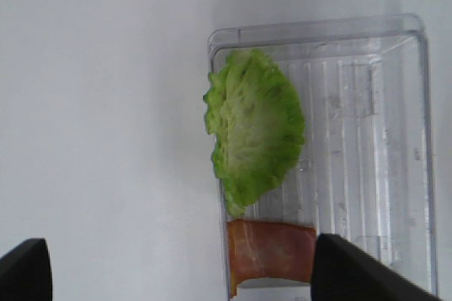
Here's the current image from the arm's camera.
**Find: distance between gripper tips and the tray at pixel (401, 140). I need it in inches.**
10.0 in.

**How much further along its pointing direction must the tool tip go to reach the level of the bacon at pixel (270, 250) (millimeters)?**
166 mm from the fingertips.

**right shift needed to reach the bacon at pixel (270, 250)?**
Yes.

